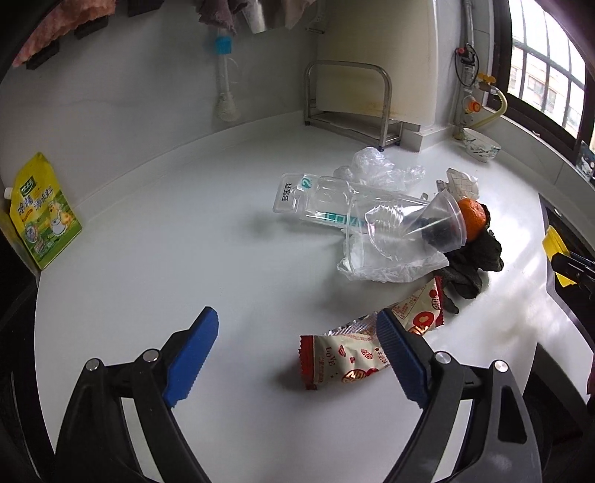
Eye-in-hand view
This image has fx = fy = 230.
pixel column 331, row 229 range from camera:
241 mm.
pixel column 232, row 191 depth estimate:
299 mm.
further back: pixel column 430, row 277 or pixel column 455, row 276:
Pixel column 430, row 277.
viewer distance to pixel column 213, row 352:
153 mm.
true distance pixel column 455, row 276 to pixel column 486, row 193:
298 mm.
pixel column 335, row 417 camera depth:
120 mm.
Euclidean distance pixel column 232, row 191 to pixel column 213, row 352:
217 mm.
